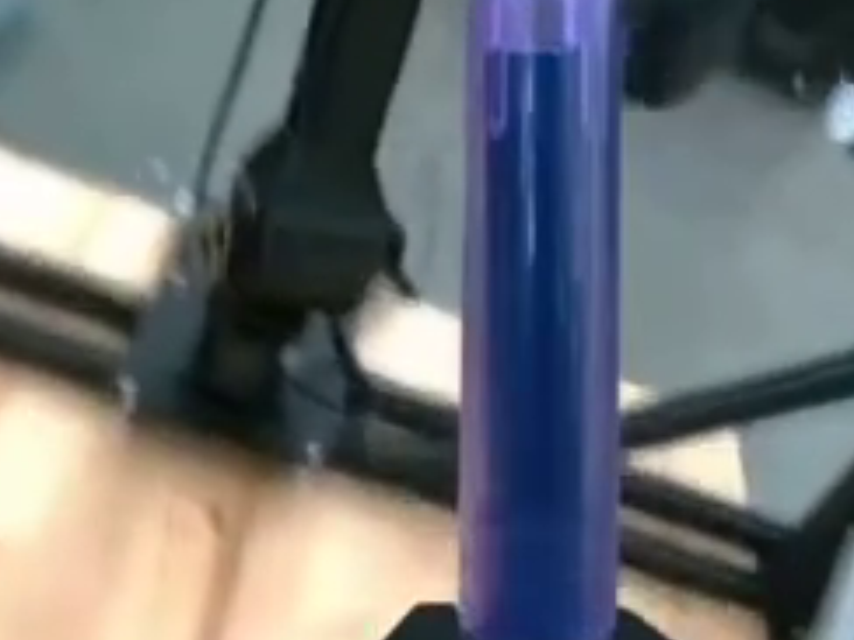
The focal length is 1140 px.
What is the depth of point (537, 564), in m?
0.083
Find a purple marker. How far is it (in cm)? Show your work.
Pixel: (540, 361)
Endpoints: (460, 463), (617, 463)
Span in pixels = 617 - 460 = 157 px
True span ≈ 1.1 cm
Distance from the camera = focal length × true span / span in pixels = 1140 × 1.1 / 157 = 8.0 cm
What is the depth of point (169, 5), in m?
2.801
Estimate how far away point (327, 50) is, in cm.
50.7
